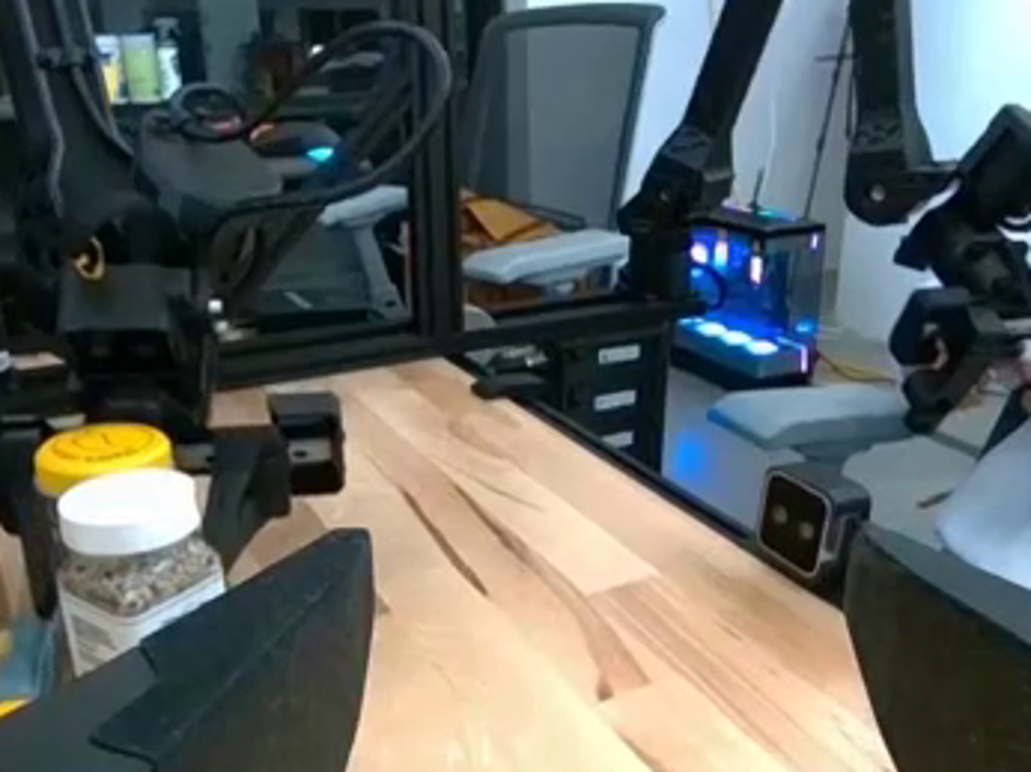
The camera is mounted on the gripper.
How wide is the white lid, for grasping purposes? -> 4.2 cm
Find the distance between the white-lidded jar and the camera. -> 31.5 cm
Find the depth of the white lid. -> 31.4 cm
